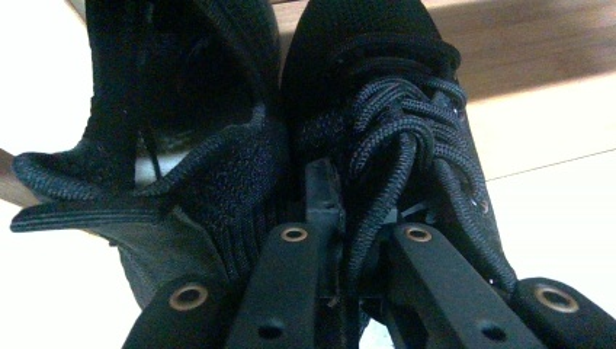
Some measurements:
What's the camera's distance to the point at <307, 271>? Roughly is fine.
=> 6 cm
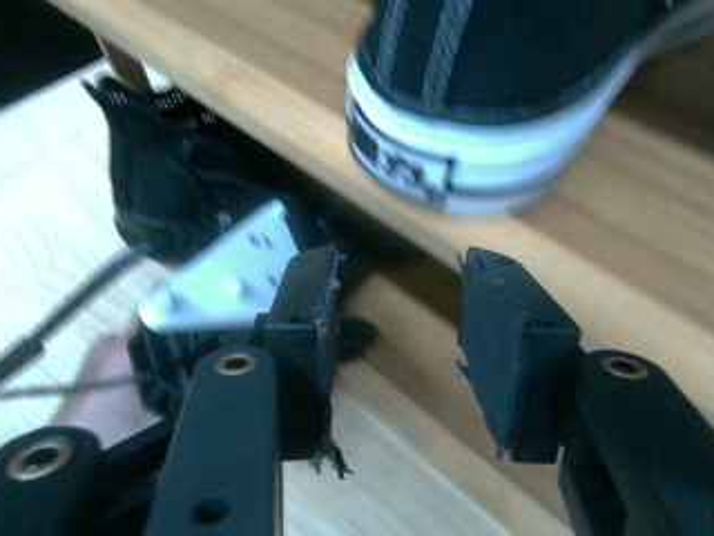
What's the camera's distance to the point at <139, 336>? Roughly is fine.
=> 21 cm
